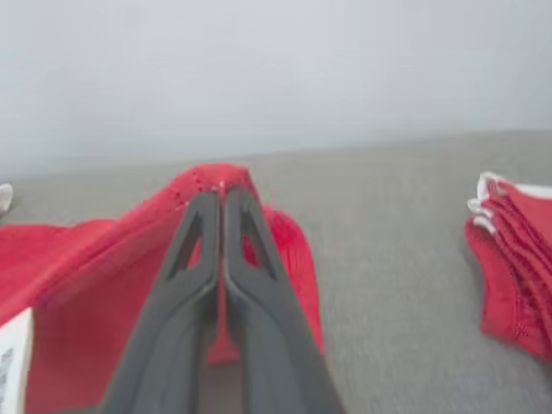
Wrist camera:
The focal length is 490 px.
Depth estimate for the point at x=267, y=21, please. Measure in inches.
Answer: 21.6 in
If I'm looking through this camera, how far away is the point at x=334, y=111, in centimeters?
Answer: 61.9 cm
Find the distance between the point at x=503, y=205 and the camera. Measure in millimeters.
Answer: 320 mm
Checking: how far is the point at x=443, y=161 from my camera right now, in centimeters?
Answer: 45.4 cm
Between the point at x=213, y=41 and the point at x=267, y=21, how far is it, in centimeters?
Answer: 6.7 cm
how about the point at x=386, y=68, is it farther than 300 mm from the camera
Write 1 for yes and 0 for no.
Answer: 1
